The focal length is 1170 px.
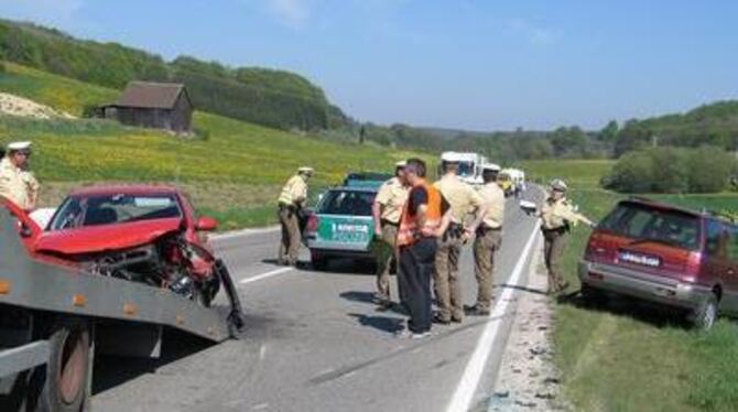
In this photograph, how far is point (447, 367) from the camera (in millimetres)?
10617

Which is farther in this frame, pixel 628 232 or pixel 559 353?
pixel 628 232

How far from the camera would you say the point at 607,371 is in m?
10.6

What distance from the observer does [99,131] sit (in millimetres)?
77188

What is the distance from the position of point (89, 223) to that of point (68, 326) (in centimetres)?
427

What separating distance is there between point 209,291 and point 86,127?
67.3m

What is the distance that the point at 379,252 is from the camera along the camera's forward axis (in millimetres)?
14648

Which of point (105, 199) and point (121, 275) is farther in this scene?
point (105, 199)

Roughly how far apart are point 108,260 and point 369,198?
453 inches

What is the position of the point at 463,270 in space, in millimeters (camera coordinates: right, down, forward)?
(1714, 1173, 21250)

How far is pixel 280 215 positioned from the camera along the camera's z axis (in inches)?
782

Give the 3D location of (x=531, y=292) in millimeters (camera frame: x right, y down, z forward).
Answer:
(2468, 1313, 17734)

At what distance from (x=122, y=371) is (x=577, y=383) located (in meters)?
3.81

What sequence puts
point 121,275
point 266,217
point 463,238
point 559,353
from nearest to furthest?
1. point 121,275
2. point 559,353
3. point 463,238
4. point 266,217

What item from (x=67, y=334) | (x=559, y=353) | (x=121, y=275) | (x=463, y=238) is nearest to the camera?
(x=67, y=334)

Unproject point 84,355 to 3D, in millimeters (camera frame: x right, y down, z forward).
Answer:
(-1910, 1001, 7832)

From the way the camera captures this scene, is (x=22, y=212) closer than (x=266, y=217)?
Yes

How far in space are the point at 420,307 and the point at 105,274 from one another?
4.61 meters

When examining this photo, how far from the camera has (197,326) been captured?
1023 centimetres

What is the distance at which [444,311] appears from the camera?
533 inches

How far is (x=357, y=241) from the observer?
1938 cm

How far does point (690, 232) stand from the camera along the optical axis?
592 inches

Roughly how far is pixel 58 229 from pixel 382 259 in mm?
4581
